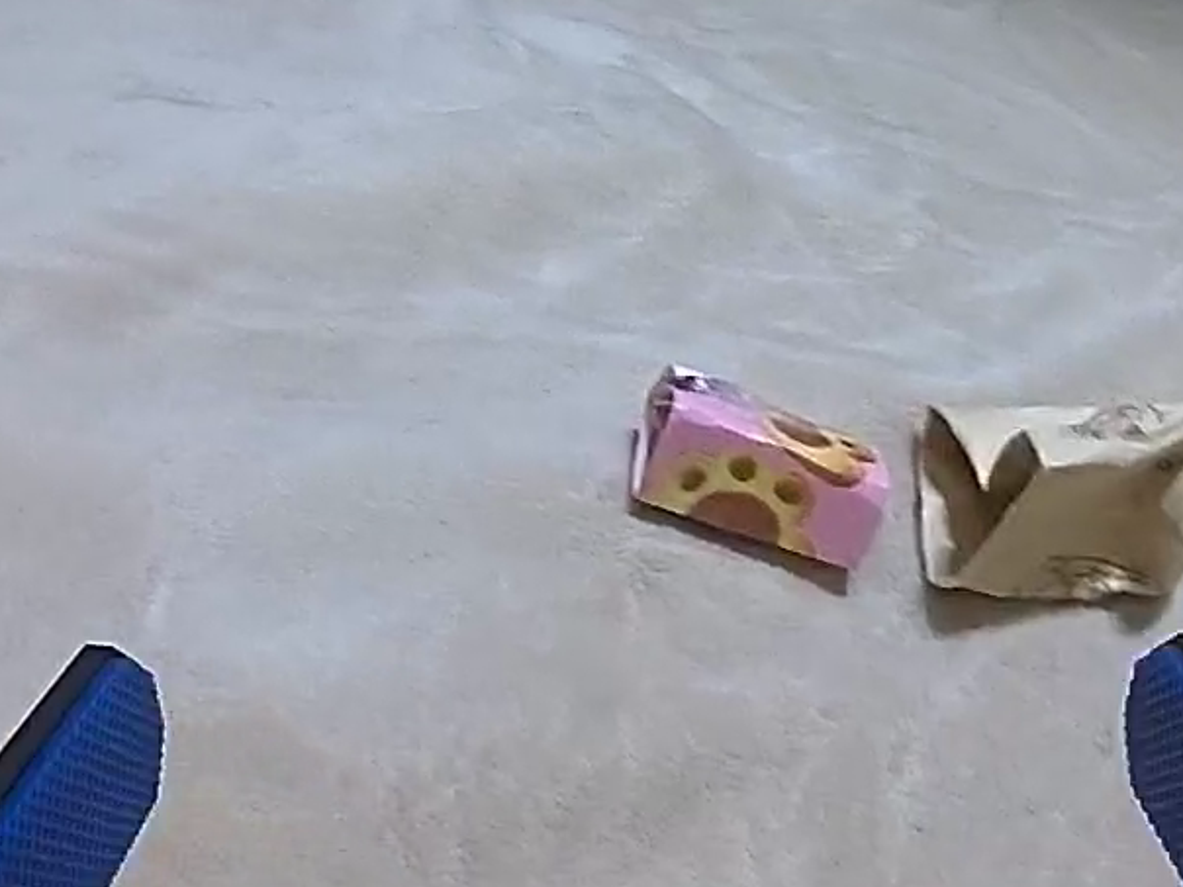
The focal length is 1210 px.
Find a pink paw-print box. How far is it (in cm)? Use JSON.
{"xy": [758, 500], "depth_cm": 29.2}
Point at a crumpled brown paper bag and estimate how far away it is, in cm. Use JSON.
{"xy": [1062, 500], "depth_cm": 28.4}
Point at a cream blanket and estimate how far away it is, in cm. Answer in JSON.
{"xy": [255, 192], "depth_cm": 39.4}
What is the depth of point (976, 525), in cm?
29.3
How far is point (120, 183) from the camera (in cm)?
37.7
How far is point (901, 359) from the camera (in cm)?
38.7
